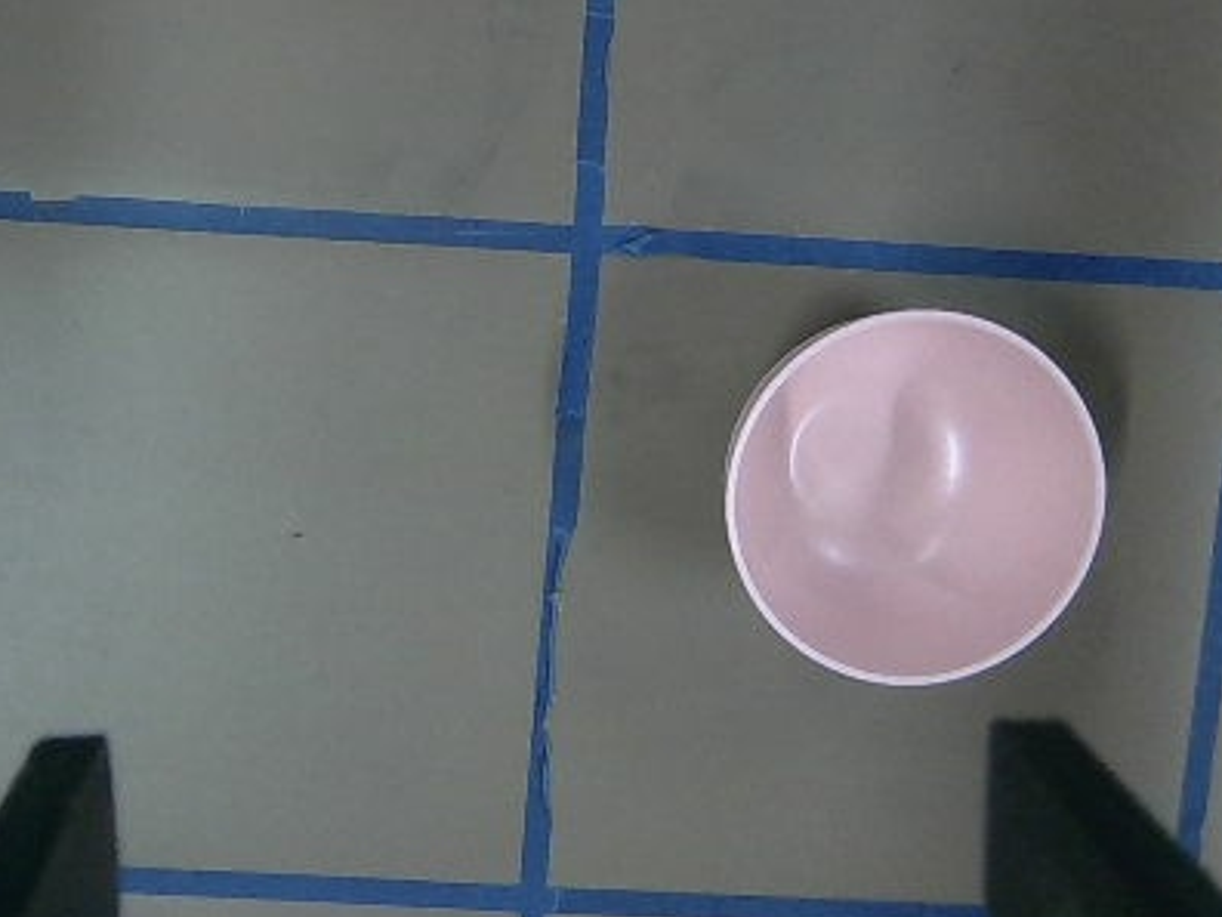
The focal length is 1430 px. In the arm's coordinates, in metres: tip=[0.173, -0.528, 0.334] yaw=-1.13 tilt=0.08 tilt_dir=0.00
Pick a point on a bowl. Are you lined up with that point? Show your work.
Bowl: pixel (918, 473)
Spot straight below the gripper: (445, 385)
Offset right in the image ≈ 0.164 m
Offset up in the image ≈ -0.034 m
Image right, in the arm's axes = (cos(yaw), sin(yaw)) = (cos(-1.13), sin(-1.13)) = (0.427, -0.904)
Image up, in the arm's axes = (-sin(yaw), cos(yaw)) = (0.904, 0.427)
Move = offset right * image right + offset up * image up = 0.164 * (0.427, -0.904) + (-0.034) * (0.904, 0.427) = (0.039, -0.163) m
New position = tip + move = (0.173, -0.528) + (0.039, -0.163) = (0.212, -0.691) m
Length of the move = sqrt(0.039^2 + (-0.163)^2) = 0.168 m
Lined up (within 0.02 m)? 0.168 >= 0.02, so no
